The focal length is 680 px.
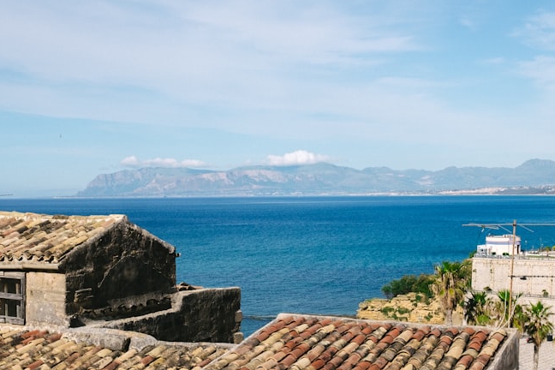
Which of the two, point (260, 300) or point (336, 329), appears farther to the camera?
point (260, 300)

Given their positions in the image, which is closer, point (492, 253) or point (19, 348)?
point (19, 348)

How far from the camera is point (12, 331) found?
1340 centimetres

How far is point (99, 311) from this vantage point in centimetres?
1378

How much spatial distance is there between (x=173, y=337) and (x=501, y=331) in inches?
293

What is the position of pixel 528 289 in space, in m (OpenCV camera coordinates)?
(23.84, 9.89, 64.82)

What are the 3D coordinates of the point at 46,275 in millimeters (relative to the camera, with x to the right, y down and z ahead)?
(-4496, 1763, 13249)

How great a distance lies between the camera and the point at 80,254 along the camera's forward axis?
13316mm

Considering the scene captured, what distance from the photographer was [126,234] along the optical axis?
47.2 feet

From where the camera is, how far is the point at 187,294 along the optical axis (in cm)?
1546

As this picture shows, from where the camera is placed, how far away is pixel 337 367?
9774mm

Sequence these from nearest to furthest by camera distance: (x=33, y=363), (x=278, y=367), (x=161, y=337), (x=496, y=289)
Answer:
(x=278, y=367) → (x=33, y=363) → (x=161, y=337) → (x=496, y=289)

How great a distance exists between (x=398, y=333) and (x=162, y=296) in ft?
21.4

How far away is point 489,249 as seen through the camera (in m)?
79.3

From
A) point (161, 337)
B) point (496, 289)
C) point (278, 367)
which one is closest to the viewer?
point (278, 367)

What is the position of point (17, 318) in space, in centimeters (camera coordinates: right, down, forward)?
(-520, 267, 1360)

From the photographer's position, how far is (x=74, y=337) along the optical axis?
12.7m

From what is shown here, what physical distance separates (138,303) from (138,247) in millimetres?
1229

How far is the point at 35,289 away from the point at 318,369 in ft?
21.4

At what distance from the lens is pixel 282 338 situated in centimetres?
1091

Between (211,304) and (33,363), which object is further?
(211,304)

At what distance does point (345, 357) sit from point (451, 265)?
34.1 meters

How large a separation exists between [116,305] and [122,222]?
5.70 ft
